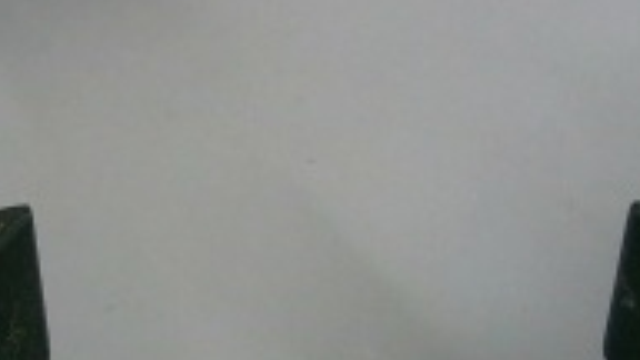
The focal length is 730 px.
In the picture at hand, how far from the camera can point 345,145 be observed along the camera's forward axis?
18.8 centimetres

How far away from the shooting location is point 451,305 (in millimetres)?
156

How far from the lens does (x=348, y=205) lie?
17.8 cm

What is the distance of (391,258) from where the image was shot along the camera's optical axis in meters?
0.166

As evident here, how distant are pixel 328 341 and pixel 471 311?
31mm

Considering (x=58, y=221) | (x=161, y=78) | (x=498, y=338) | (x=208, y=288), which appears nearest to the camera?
(x=498, y=338)

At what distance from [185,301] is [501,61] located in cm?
10.1

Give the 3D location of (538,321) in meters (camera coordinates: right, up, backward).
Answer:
(0.045, -0.030, -0.150)

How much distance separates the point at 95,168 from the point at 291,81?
6.0 cm

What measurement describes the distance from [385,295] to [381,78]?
6.5 centimetres

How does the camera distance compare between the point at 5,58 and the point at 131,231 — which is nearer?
the point at 131,231

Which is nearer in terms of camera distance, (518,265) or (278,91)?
(518,265)

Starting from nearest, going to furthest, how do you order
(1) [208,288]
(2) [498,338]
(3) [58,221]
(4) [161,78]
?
(2) [498,338] → (1) [208,288] → (3) [58,221] → (4) [161,78]

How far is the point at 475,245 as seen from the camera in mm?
164

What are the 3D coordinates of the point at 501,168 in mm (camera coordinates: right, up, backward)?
(42, 2, -174)

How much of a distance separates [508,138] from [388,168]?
2.9 cm

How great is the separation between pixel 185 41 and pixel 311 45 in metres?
0.041

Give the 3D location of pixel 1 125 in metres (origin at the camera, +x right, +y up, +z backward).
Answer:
(-0.099, 0.017, -0.223)

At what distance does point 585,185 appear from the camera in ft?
0.549

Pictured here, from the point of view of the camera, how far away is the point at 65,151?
0.686ft

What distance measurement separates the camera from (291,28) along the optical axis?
0.718 feet

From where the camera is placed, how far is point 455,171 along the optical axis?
0.177 meters

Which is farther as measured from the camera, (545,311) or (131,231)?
(131,231)
